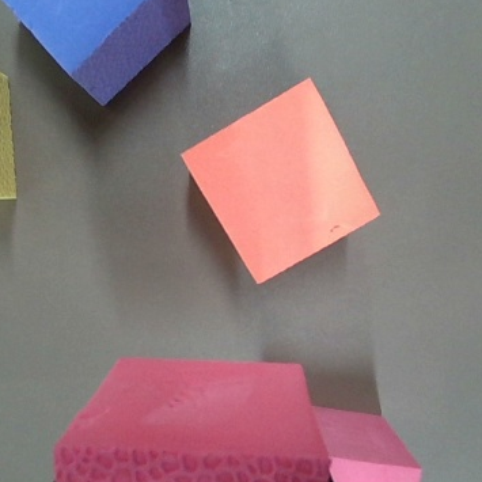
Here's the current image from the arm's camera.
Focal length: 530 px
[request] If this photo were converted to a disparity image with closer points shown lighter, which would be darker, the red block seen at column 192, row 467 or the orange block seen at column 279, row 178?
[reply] The orange block.
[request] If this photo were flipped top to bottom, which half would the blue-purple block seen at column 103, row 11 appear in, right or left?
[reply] Left.
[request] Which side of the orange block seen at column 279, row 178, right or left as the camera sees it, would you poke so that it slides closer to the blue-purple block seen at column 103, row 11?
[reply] Right.
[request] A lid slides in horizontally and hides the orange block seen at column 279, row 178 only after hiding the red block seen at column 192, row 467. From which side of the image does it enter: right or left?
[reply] Left.
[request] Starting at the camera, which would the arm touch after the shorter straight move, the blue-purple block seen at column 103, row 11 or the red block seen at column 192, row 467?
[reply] The red block.
